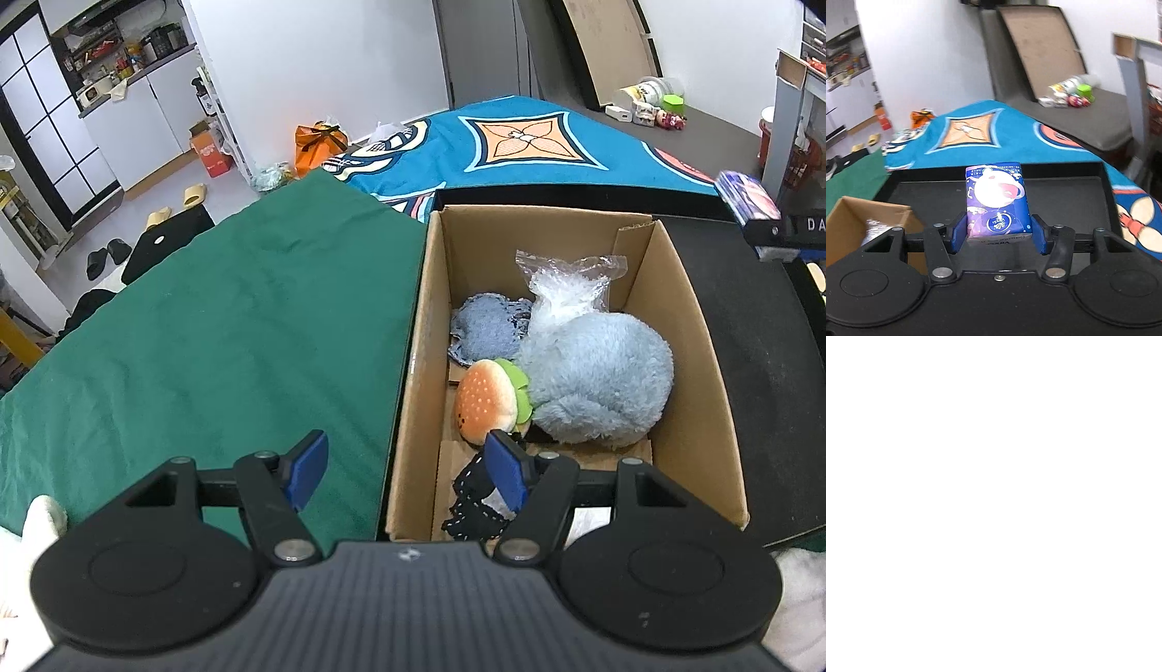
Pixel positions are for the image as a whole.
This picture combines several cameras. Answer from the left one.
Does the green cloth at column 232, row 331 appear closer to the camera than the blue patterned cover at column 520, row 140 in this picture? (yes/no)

yes

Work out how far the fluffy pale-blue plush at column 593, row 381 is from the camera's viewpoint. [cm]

Estimated at 16.7cm.

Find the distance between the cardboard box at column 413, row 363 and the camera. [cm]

About 16.7cm.

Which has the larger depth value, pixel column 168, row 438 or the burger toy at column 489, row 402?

Pixel column 168, row 438 is deeper.

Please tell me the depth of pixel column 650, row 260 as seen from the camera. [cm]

It's roughly 21.2cm from the lens.

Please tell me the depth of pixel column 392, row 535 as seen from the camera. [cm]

About 12.9cm.

